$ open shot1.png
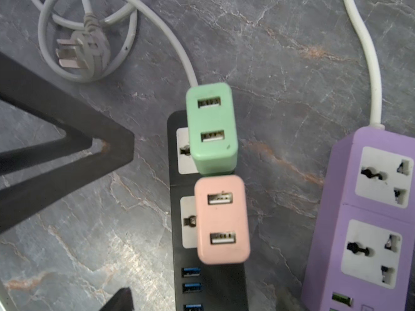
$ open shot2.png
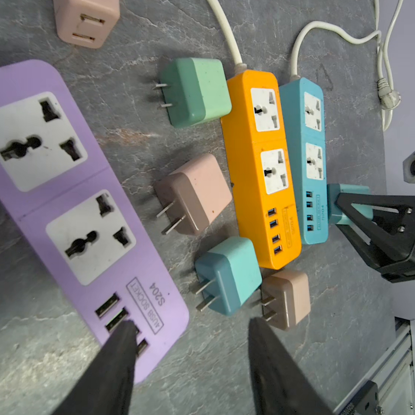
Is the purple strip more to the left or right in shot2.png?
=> Left
